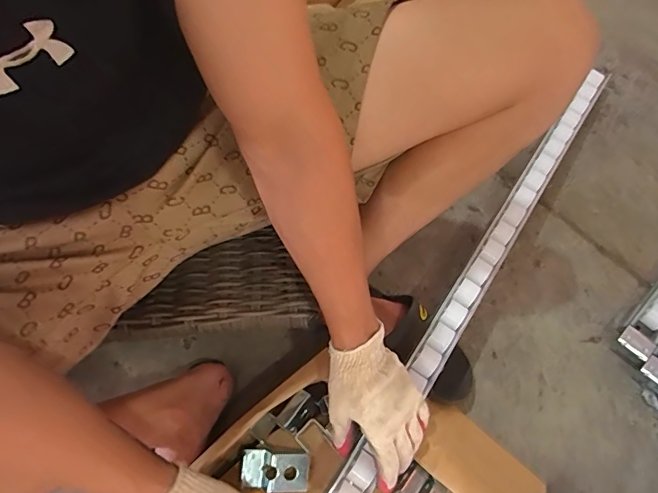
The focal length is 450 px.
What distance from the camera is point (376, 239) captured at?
53.2cm

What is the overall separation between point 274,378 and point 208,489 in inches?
8.38

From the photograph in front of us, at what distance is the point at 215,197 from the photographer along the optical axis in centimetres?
44.6

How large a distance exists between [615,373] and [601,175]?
322mm

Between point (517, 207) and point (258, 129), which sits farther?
point (517, 207)

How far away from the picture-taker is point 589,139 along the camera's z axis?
752 millimetres

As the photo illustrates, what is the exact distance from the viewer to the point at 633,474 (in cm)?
59.2

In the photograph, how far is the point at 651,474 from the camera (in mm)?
589

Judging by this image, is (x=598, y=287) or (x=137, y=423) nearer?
(x=137, y=423)

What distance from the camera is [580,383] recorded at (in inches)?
24.64

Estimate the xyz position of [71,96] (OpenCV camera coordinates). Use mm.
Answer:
(-152, -89, 282)

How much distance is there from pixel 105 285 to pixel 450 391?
0.439 metres

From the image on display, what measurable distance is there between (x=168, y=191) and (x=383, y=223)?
0.750 ft

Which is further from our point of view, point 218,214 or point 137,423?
point 137,423

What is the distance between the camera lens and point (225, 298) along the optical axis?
507 mm

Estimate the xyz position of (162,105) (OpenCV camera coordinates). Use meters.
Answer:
(-0.119, -0.102, 0.338)

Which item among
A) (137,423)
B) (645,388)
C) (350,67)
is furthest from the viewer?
(645,388)

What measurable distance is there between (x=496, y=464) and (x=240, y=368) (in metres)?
0.377

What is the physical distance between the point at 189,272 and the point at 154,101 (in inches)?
9.67

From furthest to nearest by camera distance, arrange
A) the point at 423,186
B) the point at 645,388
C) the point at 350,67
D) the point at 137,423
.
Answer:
the point at 645,388, the point at 137,423, the point at 423,186, the point at 350,67

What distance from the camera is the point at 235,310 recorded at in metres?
0.501

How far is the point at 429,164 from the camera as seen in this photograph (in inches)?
18.02

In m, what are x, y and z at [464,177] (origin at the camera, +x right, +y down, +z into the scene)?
(0.141, -0.071, 0.459)
